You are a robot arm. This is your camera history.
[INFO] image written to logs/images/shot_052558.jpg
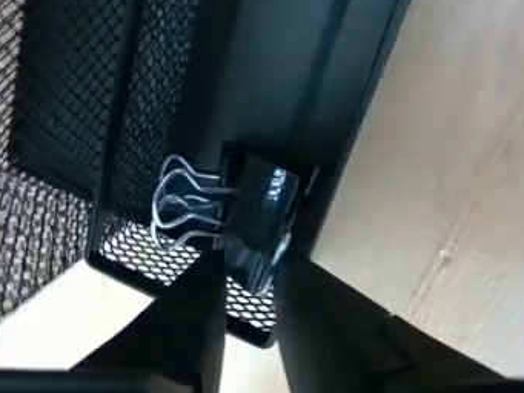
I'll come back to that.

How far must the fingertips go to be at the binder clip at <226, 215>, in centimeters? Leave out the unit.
2.6
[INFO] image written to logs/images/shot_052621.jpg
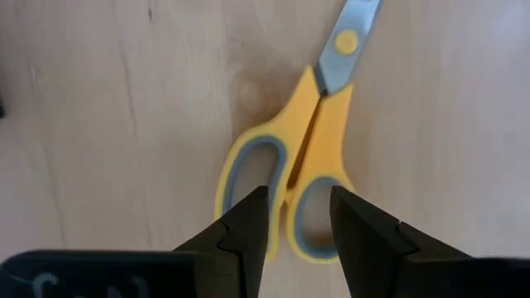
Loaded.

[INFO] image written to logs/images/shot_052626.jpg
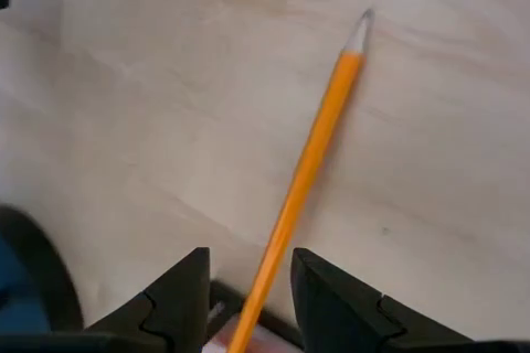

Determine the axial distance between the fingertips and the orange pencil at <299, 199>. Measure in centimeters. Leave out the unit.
3.5
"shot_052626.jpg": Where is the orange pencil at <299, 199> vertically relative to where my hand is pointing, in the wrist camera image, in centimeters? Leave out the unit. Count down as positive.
-0.9
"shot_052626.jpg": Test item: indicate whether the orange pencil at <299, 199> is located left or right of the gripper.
right
